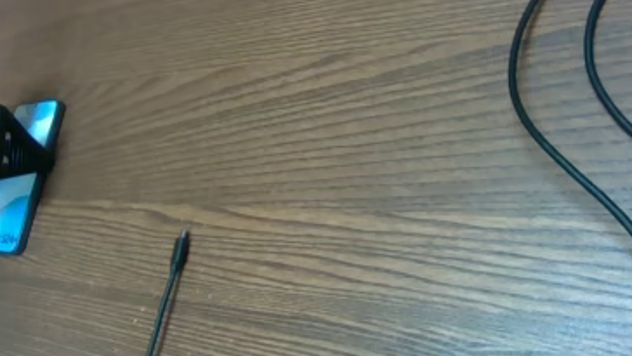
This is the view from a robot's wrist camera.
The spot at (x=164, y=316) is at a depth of 0.414 m.
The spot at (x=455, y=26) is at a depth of 0.381 m.
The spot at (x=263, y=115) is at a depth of 0.436 m.
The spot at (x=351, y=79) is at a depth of 0.407 m.
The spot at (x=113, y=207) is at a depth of 0.482 m.
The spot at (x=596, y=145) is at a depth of 0.311 m.
